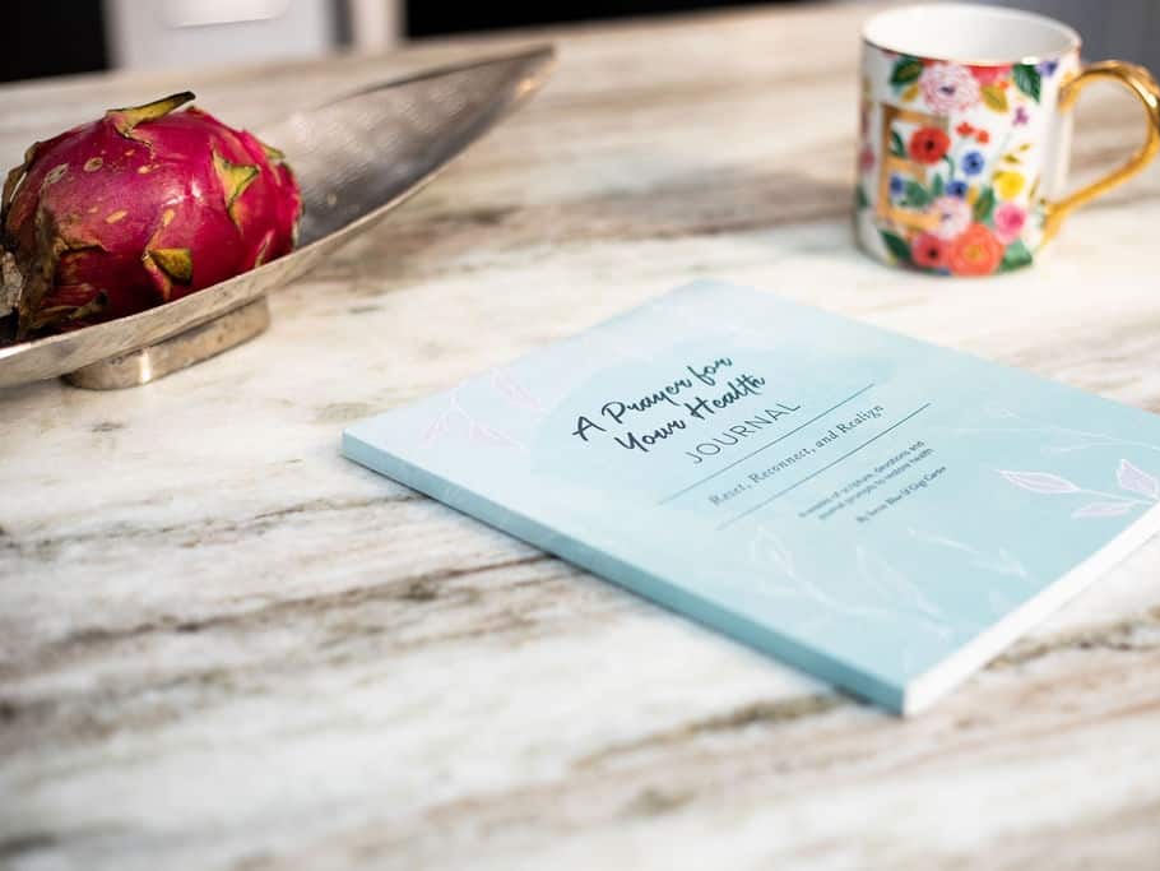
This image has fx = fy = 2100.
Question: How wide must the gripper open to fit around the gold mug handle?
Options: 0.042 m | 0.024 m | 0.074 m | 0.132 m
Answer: 0.042 m

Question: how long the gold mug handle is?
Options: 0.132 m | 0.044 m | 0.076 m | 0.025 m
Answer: 0.076 m

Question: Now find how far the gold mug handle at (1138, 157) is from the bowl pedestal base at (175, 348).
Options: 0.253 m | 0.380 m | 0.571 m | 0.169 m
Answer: 0.380 m

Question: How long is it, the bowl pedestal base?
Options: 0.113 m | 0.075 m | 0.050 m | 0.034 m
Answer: 0.075 m

